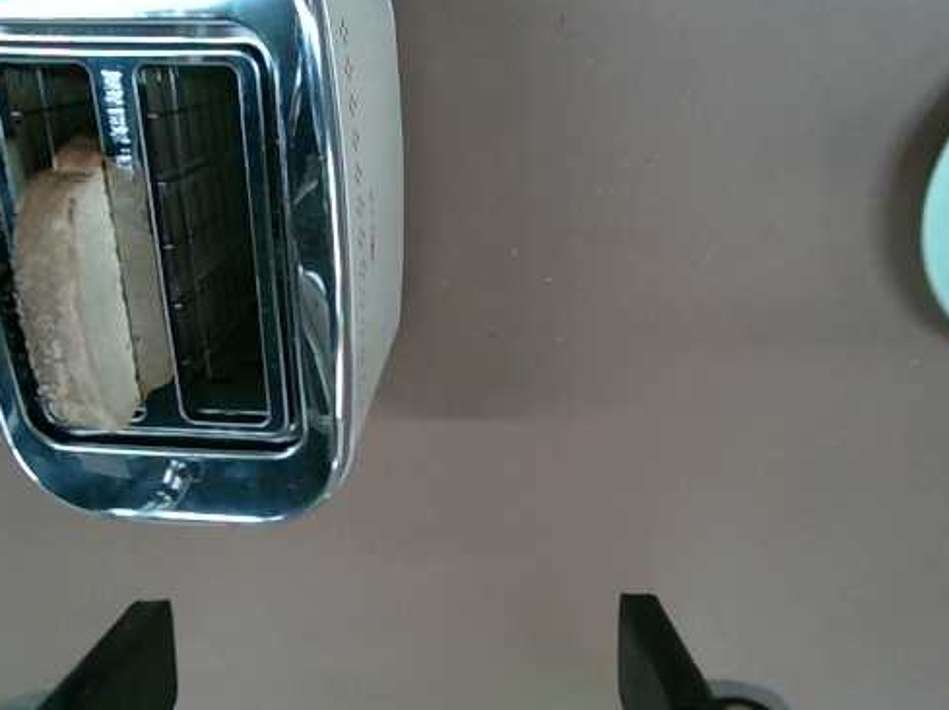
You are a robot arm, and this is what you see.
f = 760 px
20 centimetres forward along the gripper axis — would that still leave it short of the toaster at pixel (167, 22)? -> No
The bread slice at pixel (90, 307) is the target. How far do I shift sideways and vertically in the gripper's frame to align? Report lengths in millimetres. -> left by 111 / up by 62
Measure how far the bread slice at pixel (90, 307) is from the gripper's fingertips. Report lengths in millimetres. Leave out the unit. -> 159
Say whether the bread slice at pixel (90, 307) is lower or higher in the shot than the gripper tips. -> Higher
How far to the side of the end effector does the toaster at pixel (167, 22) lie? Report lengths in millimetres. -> left by 82
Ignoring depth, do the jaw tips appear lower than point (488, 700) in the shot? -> No
